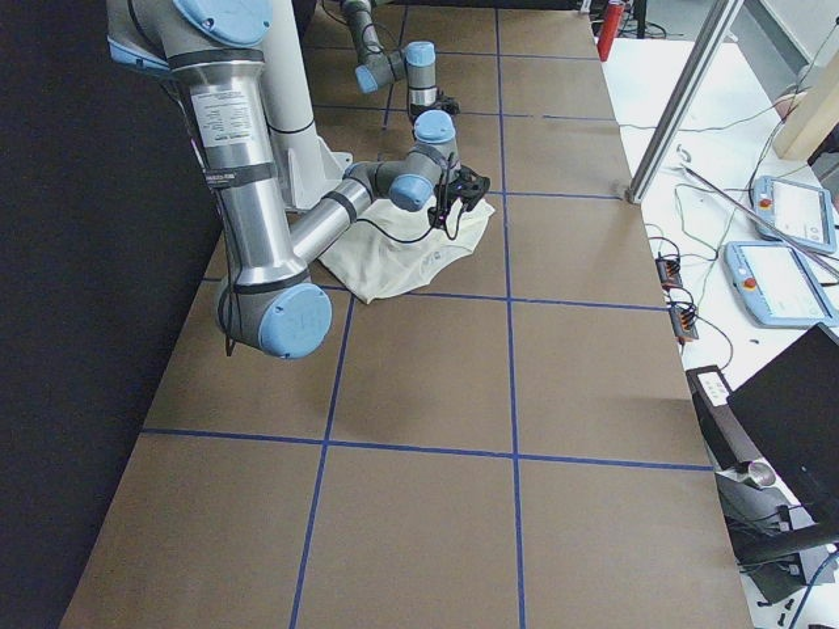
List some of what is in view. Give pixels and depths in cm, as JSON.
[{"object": "aluminium frame post", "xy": [684, 101], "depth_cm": 115.9}, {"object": "red cylinder", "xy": [612, 19], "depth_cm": 195.8}, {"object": "long reacher grabber tool", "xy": [809, 254], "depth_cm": 139.5}, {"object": "silver metal cup", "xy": [760, 475], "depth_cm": 106.2}, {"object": "black monitor", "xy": [791, 405], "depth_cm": 86.2}]
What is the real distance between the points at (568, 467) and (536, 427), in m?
0.10
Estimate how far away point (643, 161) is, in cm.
134.0
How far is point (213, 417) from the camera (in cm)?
105.0
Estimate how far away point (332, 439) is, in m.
1.02
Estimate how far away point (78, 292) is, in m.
0.88
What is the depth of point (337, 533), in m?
0.92
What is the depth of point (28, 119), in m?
0.73
